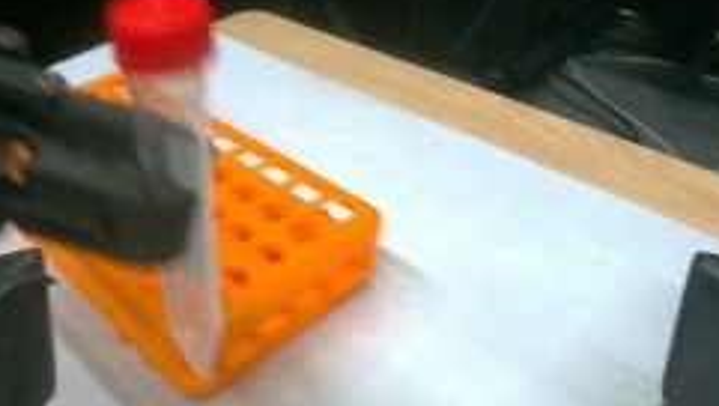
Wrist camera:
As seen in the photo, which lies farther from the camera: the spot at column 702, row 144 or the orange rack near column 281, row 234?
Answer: spot at column 702, row 144
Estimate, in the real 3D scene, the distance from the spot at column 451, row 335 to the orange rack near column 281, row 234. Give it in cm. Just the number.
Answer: 9.7
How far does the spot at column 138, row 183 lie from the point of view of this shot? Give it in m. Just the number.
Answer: 0.143
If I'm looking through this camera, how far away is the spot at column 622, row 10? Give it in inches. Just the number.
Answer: 83.2
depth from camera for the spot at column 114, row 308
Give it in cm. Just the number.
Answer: 29.4
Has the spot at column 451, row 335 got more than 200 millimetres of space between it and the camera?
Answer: Yep.
